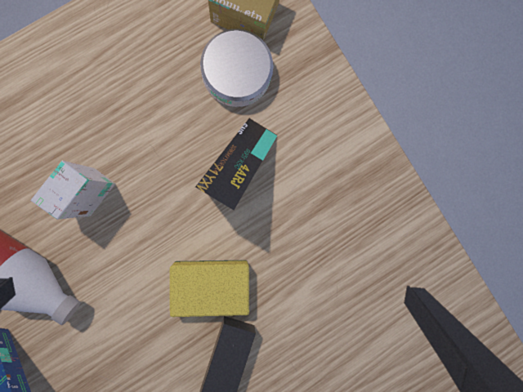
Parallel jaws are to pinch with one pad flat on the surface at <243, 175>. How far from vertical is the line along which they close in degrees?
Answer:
49
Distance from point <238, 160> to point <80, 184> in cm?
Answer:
15.8
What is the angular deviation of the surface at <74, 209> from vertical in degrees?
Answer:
0
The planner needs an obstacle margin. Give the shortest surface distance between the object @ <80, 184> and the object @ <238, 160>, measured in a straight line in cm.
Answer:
10.7
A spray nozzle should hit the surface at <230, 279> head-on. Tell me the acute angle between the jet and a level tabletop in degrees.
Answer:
90
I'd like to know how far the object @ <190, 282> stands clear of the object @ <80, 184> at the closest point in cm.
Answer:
11.4
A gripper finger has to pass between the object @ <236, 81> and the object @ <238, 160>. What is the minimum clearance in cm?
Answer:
1.5
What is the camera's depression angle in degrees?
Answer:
86
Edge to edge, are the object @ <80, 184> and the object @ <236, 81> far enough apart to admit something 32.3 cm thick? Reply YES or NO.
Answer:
NO
